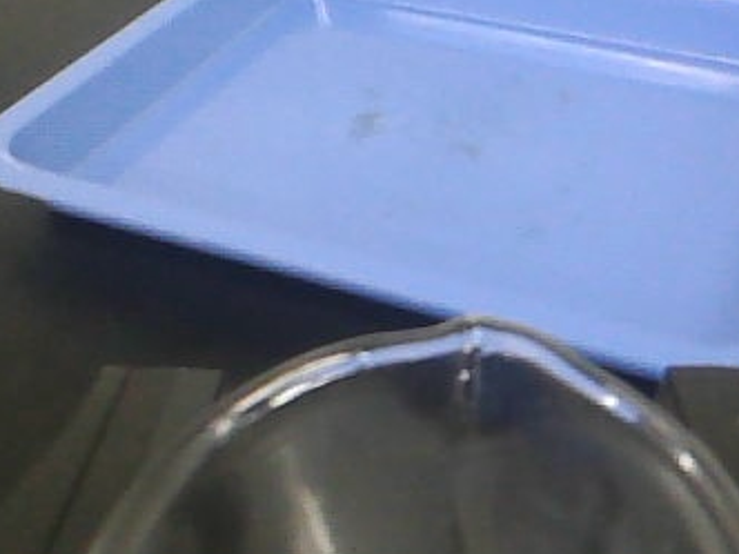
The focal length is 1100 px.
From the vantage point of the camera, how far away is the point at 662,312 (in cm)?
38.2

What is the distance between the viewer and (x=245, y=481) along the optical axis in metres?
0.103

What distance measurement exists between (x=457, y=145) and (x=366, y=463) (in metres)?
0.370

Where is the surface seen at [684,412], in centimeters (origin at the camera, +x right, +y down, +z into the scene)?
(3.1, 1.3, 10.9)

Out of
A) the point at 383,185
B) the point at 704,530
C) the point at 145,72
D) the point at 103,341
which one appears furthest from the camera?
the point at 145,72

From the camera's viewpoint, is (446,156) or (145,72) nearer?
(446,156)

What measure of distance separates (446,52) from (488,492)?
441 mm

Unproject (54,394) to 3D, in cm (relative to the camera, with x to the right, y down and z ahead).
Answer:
(-10.1, 3.7, 37.4)

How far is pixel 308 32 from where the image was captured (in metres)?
0.554

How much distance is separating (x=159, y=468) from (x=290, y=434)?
12mm

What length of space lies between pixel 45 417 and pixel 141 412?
0.273m

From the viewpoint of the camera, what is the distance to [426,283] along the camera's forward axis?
355 mm

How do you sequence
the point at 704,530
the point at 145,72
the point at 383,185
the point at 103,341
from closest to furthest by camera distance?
1. the point at 704,530
2. the point at 103,341
3. the point at 383,185
4. the point at 145,72

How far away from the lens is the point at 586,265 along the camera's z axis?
1.324 ft

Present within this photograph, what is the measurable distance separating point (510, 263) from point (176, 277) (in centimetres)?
12.3

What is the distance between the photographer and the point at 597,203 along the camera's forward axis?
1.414ft

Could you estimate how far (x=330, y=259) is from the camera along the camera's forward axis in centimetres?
36.6

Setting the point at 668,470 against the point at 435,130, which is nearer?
the point at 668,470

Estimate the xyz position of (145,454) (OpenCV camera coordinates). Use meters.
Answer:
(-0.020, 0.016, 0.102)

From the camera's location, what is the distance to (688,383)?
0.113m

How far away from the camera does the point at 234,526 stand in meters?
0.103

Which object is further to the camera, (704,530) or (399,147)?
(399,147)

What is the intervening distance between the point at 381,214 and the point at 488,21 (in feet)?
0.532
